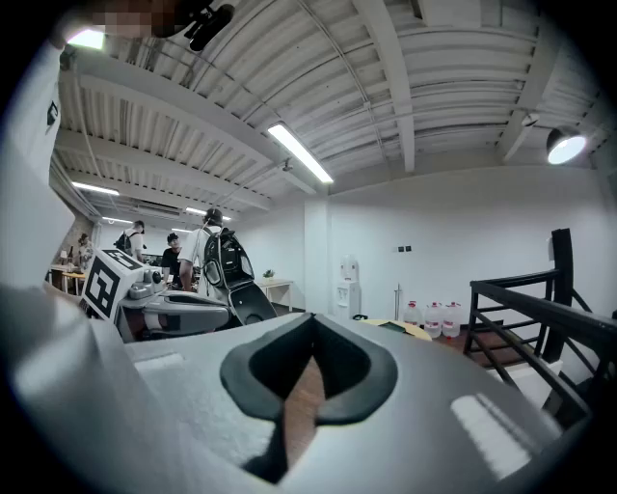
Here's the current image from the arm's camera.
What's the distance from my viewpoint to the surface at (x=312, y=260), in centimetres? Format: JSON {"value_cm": 273}
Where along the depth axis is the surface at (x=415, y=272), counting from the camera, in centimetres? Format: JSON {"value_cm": 195}
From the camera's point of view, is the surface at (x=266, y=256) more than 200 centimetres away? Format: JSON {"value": true}
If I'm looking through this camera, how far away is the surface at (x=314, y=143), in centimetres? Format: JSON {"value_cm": 190}
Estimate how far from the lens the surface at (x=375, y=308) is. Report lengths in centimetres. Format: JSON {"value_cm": 221}
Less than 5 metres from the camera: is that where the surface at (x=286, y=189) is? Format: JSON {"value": true}
